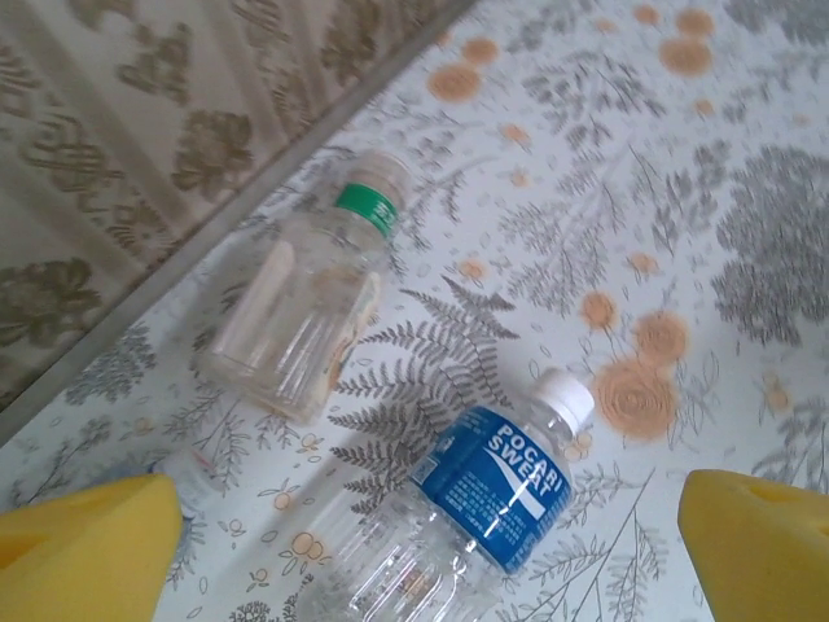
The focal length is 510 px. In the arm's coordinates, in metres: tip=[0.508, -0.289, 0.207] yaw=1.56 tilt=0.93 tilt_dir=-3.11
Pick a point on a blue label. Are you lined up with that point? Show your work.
Blue label: at (490, 478)
Spot straight below the gripper: (449, 543)
Error right in the picture ≈ 0.019 m
Error up in the picture ≈ 0.021 m
Picture right, in the arm's axes = (cos(yaw), sin(yaw)) = (cos(1.56), sin(1.56)) = (0.011, 1.000)
Picture up, in the arm's axes = (-sin(yaw), cos(yaw)) = (-1.000, 0.011)
Move = error right × picture right + error up × picture up = 0.019 × (0.011, 1.000) + 0.021 × (-1.000, 0.011) = (-0.021, 0.019) m
New position = tip + move = (0.508, -0.289) + (-0.021, 0.019) = (0.487, -0.270) m
Length of the move = √((-0.021)² + 0.019²) = 0.028 m
Lined up (within 0.02 m)? 0.028 ≥ 0.02, so no
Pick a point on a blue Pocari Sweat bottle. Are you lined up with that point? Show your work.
Blue Pocari Sweat bottle: at (430, 556)
Spot straight below the gripper: (449, 543)
Error right in the picture ≈ -0.009 m
Error up in the picture ≈ -0.006 m
Picture right, in the arm's axes = (cos(yaw), sin(yaw)) = (cos(1.56), sin(1.56)) = (0.011, 1.000)
Picture up, in the arm's axes = (-sin(yaw), cos(yaw)) = (-1.000, 0.011)
Move = error right × picture right + error up × picture up = -0.009 × (0.011, 1.000) + (-0.006) × (-1.000, 0.011) = (0.006, -0.009) m
New position = tip + move = (0.508, -0.289) + (0.006, -0.009) = (0.514, -0.298) m
Length of the move = √(0.006² + (-0.009)²) = 0.011 m
Lined up (within 0.02 m)? 0.011 < 0.02, so yes
